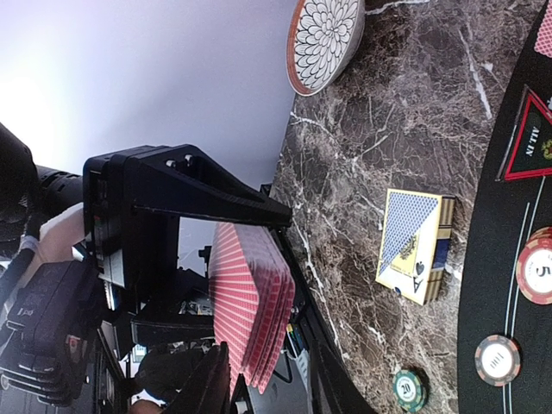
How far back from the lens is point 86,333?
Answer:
about 9.3cm
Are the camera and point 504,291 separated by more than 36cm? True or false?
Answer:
false
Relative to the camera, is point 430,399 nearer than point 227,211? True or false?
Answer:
false
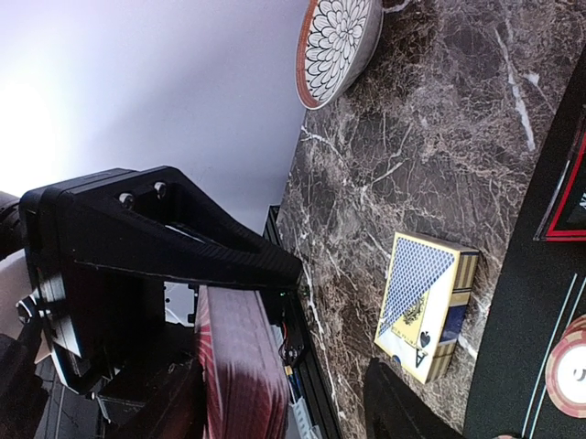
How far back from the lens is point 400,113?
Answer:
about 24.8cm
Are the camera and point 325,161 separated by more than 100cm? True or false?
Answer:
false
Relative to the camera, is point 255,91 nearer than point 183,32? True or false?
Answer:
false
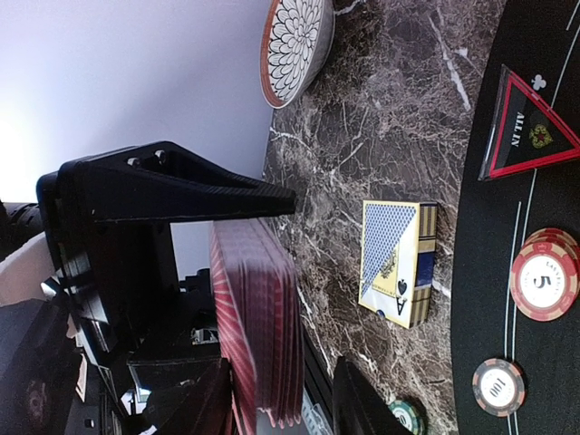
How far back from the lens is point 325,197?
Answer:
about 35.2cm
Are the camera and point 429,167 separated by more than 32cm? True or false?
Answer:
false
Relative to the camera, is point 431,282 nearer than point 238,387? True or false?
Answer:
false
